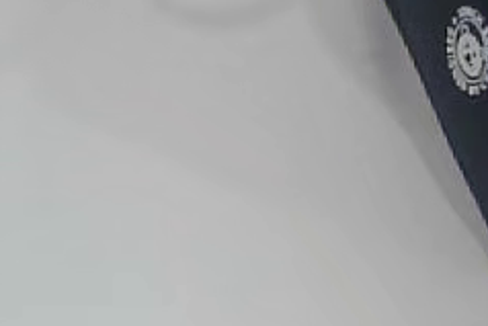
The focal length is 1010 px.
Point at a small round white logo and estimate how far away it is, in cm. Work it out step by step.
Position in the image: (470, 46)
Endpoints: (470, 7), (470, 95)
Apparent size = 95 − 7 = 88 px
Actual size ≈ 3.2 cm
Distance from the camera = focal length × actual size / apparent size = 1010 × 3.2 / 88 = 36.7 cm
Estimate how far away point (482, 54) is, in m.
0.362
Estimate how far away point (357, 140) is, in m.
0.437
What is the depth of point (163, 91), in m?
0.469
